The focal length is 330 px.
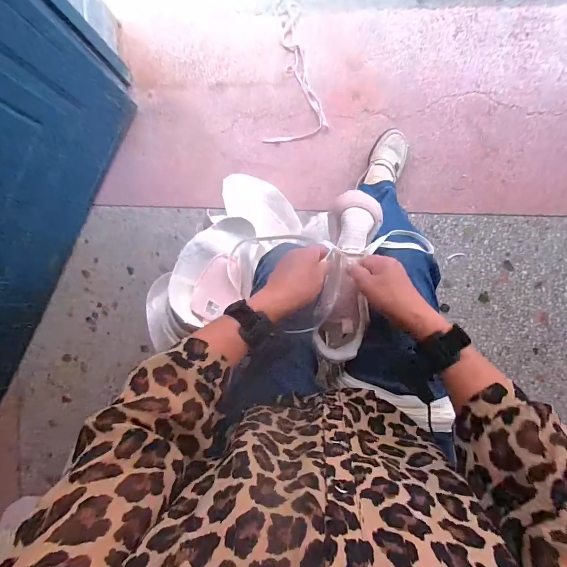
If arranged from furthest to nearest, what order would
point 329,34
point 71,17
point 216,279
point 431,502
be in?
point 329,34 → point 71,17 → point 216,279 → point 431,502

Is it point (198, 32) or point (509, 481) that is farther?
point (198, 32)

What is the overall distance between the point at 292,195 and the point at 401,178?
0.979ft

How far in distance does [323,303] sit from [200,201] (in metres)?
0.65

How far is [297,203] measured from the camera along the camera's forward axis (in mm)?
928

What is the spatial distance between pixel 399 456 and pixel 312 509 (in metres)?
0.15

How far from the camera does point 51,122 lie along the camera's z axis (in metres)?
0.81

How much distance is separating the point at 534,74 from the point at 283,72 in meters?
0.69

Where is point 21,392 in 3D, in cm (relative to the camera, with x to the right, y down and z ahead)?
(-80.2, 33.9, 101.6)

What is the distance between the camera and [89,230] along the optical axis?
3.270ft

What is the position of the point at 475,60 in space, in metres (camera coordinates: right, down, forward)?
(0.532, -0.610, 0.958)

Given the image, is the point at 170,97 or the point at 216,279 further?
the point at 170,97

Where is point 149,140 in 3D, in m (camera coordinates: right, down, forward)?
(-0.385, -0.406, 0.998)

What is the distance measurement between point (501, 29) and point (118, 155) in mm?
1141

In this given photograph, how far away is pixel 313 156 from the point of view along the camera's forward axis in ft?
3.05

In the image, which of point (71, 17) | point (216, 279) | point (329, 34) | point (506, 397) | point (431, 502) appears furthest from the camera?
point (329, 34)

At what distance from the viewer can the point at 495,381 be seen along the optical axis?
30.6 centimetres

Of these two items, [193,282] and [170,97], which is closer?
[193,282]

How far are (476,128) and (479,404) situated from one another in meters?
0.89

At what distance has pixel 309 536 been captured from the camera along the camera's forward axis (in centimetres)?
20.5

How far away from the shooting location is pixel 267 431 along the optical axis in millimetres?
340

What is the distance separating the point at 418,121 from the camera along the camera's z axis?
36.66 inches

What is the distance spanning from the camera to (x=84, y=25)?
0.84 metres
